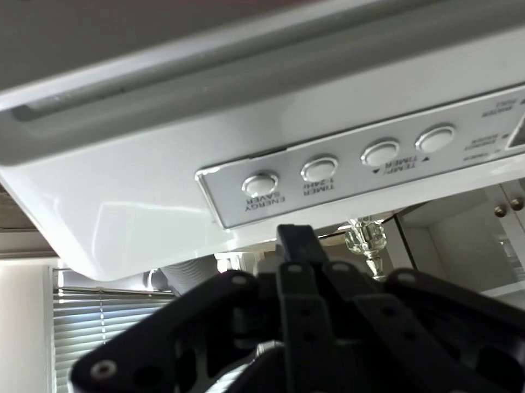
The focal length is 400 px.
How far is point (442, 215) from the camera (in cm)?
159.1
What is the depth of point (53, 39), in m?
0.129
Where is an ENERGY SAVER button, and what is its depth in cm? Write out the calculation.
Position in the image: (260, 186)
Edge pixels: (241, 188), (276, 183)
Span in the image = √((276 - 241)² + (188 - 183)²) = 35 px
Physical span ≈ 1.5 cm
Depth = focal length · physical span / span in the image = 400 · 1.5 / 35 = 17.1 cm
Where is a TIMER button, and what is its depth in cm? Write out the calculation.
Position in the image: (319, 169)
Edge pixels: (302, 175), (337, 163)
Span in the image = √((337 - 302)² + (175 - 163)²) = 37 px
Physical span ≈ 1.5 cm
Depth = focal length · physical span / span in the image = 400 · 1.5 / 37 = 16.2 cm
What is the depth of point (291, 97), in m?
0.136
